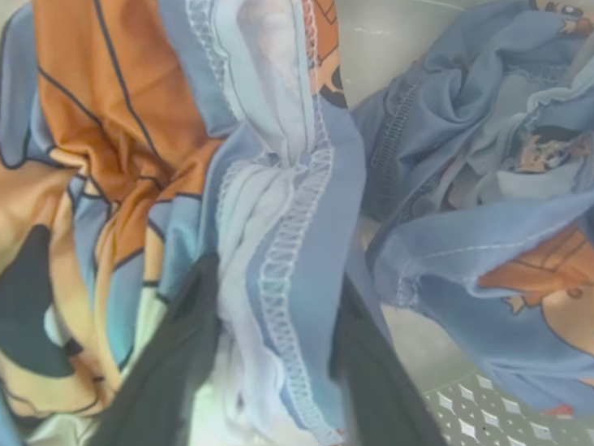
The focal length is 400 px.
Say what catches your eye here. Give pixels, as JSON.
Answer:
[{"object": "clothes", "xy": [116, 110]}]

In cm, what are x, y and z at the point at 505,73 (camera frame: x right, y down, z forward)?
(6.6, -4.7, 12.4)

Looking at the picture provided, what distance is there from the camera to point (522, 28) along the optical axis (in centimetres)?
12.2

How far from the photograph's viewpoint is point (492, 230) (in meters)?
0.101

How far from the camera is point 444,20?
0.143 m

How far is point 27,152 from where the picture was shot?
0.334ft

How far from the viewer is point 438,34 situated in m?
0.148

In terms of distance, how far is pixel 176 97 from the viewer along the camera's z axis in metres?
0.099

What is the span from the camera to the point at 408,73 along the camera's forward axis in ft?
0.501

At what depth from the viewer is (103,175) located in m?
0.099

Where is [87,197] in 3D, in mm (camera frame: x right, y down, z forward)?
(-55, -6, 102)
